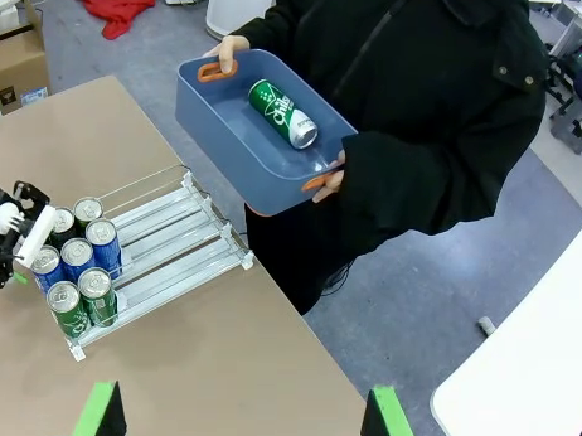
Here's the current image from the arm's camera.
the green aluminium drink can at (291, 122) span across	5.1 centimeters
